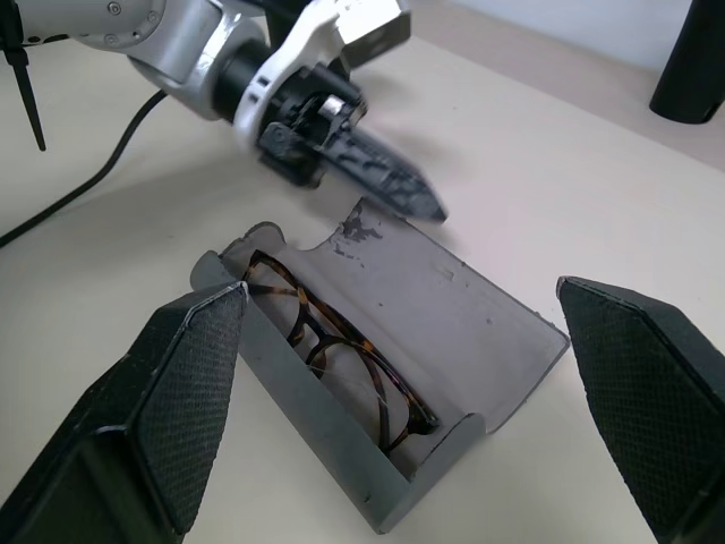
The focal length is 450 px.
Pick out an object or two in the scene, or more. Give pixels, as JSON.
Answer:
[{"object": "glasses", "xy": [340, 351]}]

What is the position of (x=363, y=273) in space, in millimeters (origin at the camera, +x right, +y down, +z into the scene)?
(3, 1, 272)

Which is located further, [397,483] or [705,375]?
[397,483]

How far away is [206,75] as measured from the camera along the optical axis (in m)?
0.243

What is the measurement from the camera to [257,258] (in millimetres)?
265

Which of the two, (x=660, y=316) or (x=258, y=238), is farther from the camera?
(x=258, y=238)

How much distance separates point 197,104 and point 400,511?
0.232 meters

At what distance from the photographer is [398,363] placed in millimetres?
229

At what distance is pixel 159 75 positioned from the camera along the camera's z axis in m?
0.248

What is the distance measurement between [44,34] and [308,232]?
0.556 ft

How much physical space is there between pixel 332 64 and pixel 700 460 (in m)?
0.258

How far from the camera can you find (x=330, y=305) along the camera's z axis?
25.4 cm

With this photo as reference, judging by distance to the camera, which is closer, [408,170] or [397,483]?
[397,483]

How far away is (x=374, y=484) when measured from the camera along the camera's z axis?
0.165 m

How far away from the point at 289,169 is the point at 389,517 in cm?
18.2

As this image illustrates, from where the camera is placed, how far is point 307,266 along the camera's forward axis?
0.900ft

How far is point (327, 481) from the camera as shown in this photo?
184mm

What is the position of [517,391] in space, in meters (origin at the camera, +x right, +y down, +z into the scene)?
(0.075, 0.056, 0.211)
